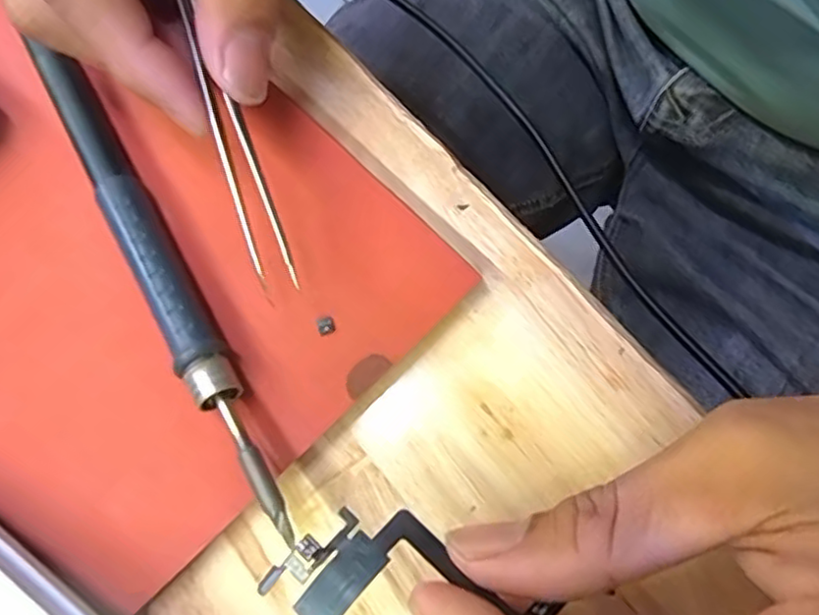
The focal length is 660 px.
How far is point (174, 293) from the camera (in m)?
0.174
